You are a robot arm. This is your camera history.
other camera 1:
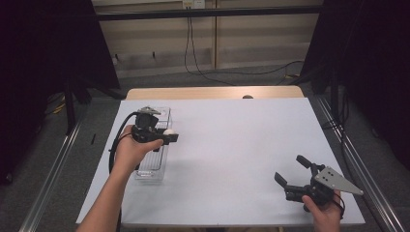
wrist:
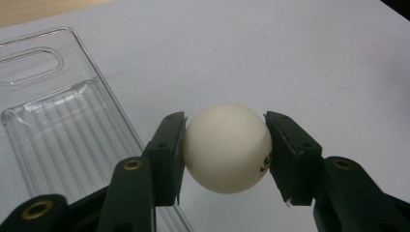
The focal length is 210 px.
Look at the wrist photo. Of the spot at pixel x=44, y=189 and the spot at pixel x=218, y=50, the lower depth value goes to the spot at pixel x=44, y=189.
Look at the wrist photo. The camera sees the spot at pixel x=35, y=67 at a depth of 238 mm.
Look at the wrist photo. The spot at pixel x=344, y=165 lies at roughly 67 mm from the camera.
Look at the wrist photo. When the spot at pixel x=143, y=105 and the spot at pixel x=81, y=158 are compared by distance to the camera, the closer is the spot at pixel x=81, y=158.
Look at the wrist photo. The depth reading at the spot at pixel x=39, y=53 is 248 mm.
